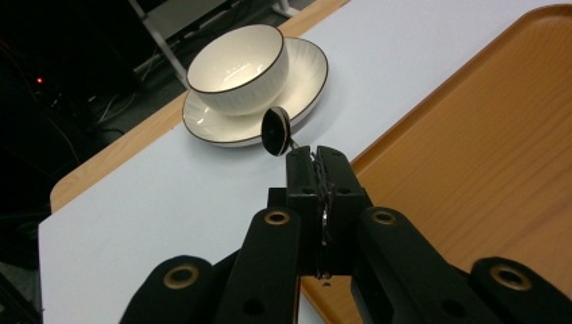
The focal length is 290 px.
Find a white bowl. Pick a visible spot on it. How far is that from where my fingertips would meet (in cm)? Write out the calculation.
Where the fingertips would meet: at (311, 181), depth ≈ 11.4 cm
White bowl: at (236, 76), depth ≈ 35.9 cm
Forward = object depth − fingertip depth = 35.9 − 11.4 = 24.5 cm
Right of the fingertips ≈ -7.0 cm
Down from the fingertips ≈ -11.3 cm
Distance = √(forward² + right² + down²) = √(24.5² + (-7.0)² + (-11.3)²) = 27.9 cm
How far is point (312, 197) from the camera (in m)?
0.083
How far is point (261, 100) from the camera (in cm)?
30.2
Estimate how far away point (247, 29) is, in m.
0.341
